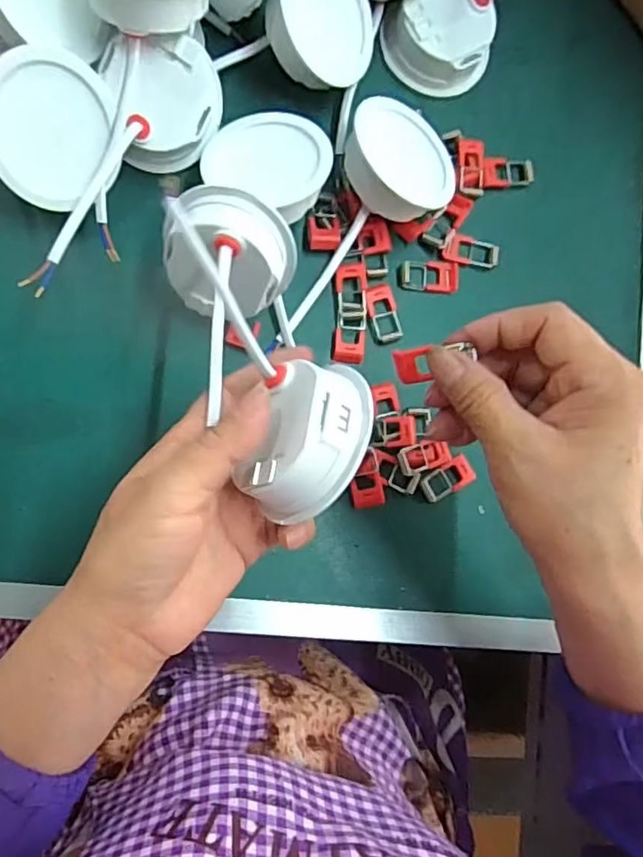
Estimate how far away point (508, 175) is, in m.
0.36
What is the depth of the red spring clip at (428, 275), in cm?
35.7
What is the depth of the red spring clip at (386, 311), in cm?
35.2
